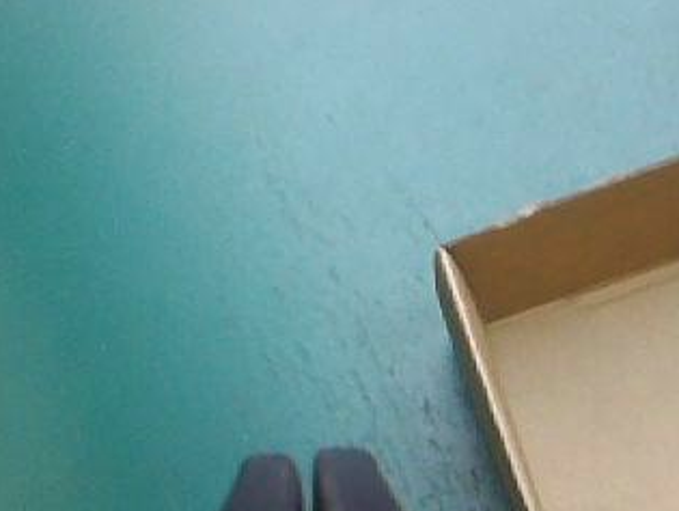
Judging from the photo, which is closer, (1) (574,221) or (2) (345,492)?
(2) (345,492)

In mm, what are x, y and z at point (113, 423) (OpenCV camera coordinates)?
(-94, 70, 441)

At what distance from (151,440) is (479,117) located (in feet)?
0.643

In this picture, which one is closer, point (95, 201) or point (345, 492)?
point (345, 492)

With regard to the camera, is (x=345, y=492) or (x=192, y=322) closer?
(x=345, y=492)

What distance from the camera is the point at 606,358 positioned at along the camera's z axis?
413mm

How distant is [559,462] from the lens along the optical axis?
1.318ft

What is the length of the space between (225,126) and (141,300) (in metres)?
0.089

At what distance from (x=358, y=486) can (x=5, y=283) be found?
39.4 centimetres

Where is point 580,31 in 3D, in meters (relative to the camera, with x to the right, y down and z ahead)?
(0.105, -0.098, 0.472)

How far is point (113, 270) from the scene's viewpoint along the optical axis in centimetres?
46.5

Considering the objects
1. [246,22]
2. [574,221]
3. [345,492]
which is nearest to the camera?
[345,492]

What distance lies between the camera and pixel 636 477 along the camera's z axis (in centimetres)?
39.6

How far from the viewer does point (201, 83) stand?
0.490 m

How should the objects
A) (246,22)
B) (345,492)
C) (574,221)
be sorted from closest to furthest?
(345,492), (574,221), (246,22)

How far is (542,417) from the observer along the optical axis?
408 mm

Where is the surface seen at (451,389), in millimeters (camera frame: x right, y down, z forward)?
(45, 53, 428)

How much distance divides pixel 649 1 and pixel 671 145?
7.0cm

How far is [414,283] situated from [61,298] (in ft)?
0.508

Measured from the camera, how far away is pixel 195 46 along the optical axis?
0.497m

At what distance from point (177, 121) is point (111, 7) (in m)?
0.074

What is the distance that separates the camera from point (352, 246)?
0.453m

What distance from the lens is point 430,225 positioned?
45.2 cm
